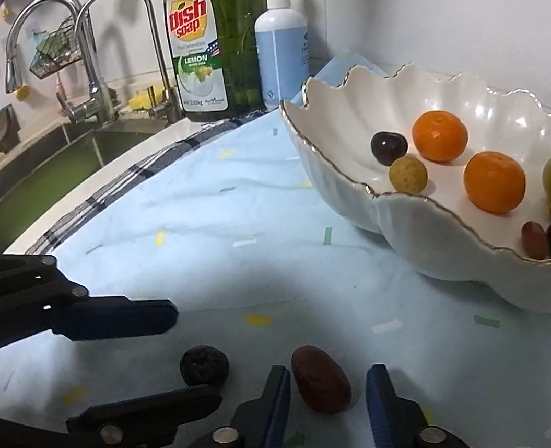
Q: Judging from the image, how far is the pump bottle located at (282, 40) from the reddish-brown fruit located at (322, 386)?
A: 34.5cm
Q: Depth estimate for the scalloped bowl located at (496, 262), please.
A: 9.0cm
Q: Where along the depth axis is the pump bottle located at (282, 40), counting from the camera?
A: 32.4cm
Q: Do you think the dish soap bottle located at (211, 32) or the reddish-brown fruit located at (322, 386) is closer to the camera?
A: the reddish-brown fruit
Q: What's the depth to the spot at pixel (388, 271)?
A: 16.1cm
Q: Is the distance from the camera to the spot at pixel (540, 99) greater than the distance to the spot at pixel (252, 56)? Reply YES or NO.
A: NO
